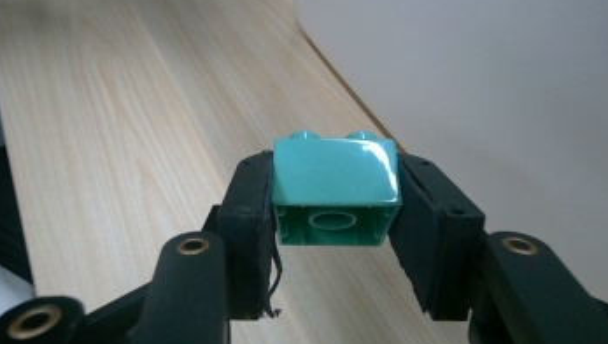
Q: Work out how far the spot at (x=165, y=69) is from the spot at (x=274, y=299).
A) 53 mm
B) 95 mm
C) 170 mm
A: C
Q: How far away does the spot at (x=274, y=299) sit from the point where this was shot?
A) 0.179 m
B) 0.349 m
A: A
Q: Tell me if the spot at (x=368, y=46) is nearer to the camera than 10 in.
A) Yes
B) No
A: A
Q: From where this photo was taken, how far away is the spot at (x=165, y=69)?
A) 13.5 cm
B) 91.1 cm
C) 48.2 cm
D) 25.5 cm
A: D
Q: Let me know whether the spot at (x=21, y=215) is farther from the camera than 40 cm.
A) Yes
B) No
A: B
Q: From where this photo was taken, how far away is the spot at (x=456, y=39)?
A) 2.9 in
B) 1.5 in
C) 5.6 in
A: C
